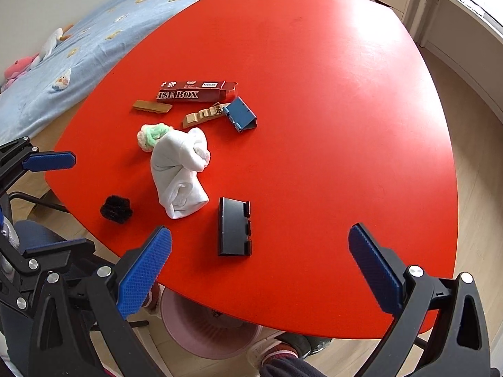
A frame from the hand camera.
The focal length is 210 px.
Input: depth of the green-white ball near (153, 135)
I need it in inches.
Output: About 7.1 in
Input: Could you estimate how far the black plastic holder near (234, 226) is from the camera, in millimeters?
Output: About 142 mm
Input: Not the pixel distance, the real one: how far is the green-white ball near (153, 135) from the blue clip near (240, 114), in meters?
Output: About 0.083 m
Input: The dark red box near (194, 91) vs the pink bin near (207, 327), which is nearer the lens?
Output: The dark red box
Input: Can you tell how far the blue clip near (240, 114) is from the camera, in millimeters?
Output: About 187 mm
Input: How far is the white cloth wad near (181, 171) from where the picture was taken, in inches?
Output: About 6.0 in
